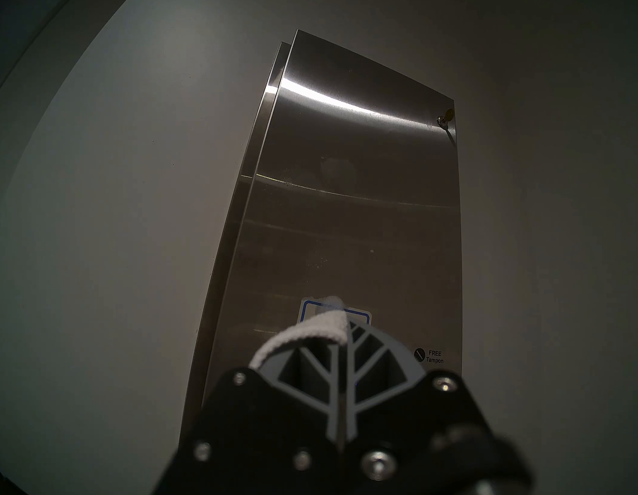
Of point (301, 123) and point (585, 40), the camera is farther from point (585, 40).
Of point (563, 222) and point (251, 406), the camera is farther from point (563, 222).
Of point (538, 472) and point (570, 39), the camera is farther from point (570, 39).
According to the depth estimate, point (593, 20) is 451 mm from the camera.
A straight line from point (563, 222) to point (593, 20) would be 502 mm long.
